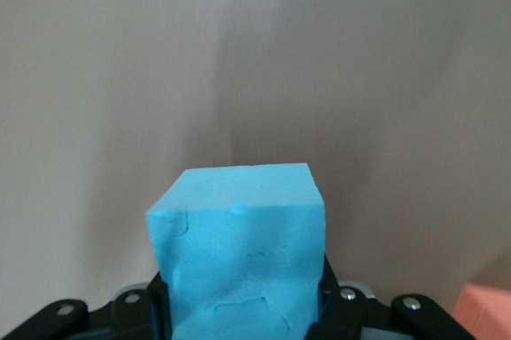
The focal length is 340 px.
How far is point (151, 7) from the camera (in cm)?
20.5
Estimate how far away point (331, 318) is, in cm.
9.8
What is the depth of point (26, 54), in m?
0.208
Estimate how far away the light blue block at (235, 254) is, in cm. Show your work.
Physical size ≈ 6.1 cm
Opposite edges: (155, 254), (323, 254)
Size in pixels = 323 − 155 = 168 px
Distance = focal length × physical size ÷ size in pixels = 340 × 6.1 ÷ 168 = 12.3 cm
